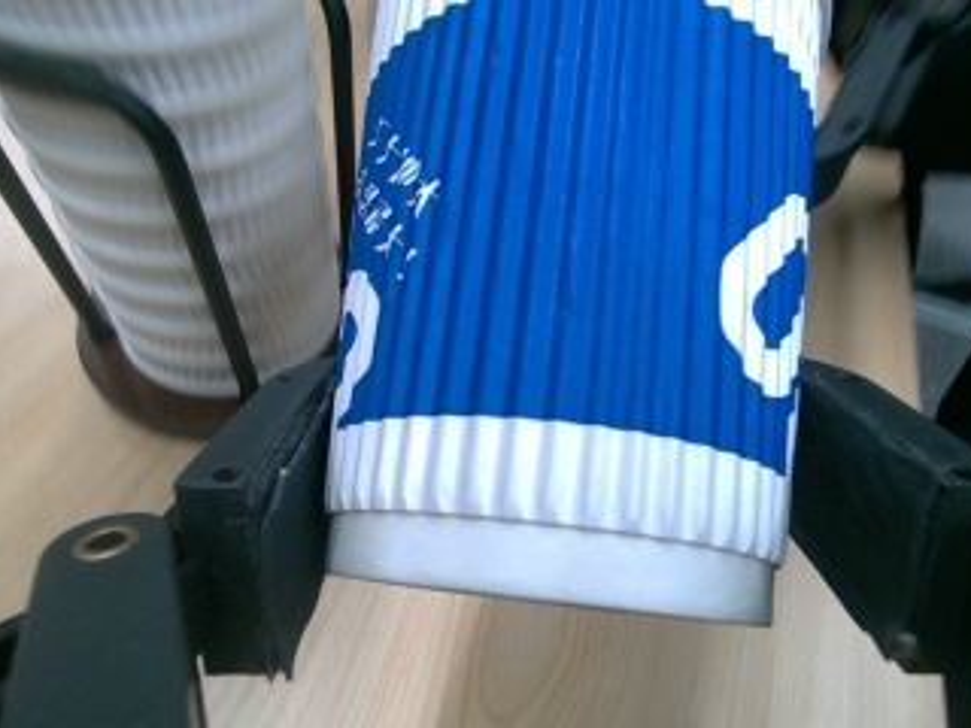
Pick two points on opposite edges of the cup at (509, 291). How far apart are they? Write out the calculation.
Real span ≈ 5.2 cm
Opposite edges: (349, 279), (803, 313)
Apparent span = √((803 - 349)² + (313 - 279)²) = 455 px
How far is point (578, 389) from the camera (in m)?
0.064
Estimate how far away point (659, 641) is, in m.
0.201
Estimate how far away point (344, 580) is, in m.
0.202
